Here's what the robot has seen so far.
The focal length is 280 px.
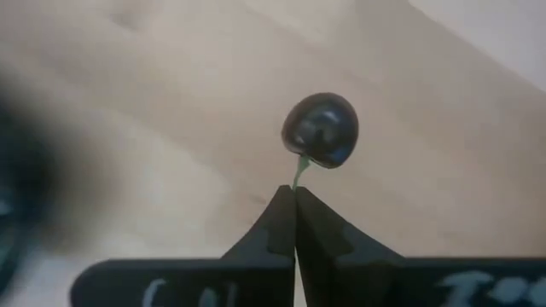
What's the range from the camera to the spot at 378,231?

18 centimeters.

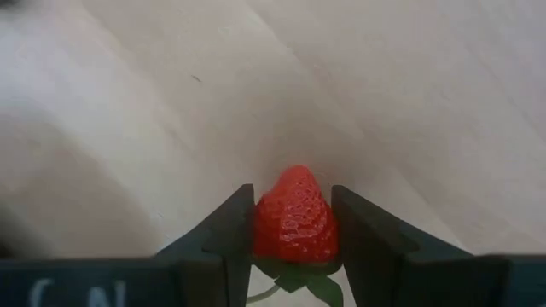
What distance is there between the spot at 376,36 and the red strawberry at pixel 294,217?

Best guess: 7 centimeters.

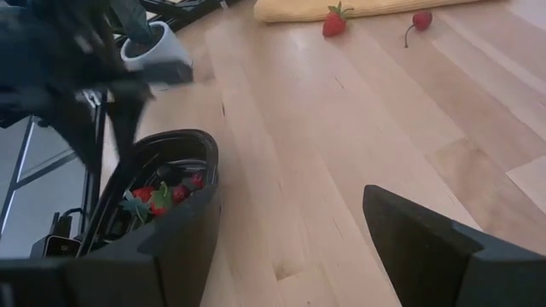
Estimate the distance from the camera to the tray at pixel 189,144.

The depth is 36 centimeters.

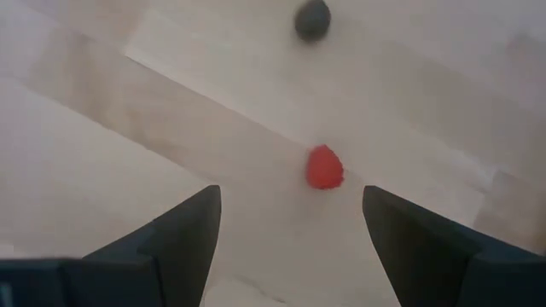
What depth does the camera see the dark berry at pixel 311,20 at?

Maybe 18 centimeters.

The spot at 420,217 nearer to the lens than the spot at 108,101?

yes

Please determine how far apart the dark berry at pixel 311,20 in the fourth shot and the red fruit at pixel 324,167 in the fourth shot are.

About 10 centimeters, straight-line.

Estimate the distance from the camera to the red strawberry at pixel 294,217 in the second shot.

About 9 centimeters from the camera.

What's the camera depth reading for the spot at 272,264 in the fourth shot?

It's roughly 18 centimeters from the lens.

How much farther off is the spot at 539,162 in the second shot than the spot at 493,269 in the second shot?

By about 6 centimeters.

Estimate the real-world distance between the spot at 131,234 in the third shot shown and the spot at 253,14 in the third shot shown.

About 50 centimeters.

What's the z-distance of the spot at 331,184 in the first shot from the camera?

Approximately 17 centimeters.

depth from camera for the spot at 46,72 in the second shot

Depth: 12 centimeters.

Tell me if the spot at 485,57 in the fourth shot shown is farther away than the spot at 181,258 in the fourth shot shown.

yes

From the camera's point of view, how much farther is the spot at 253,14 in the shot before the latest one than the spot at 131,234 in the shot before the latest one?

The spot at 253,14 in the shot before the latest one is 42 centimeters farther back.

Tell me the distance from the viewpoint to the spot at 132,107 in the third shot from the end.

About 11 centimeters from the camera.

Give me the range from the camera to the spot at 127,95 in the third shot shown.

About 24 centimeters.

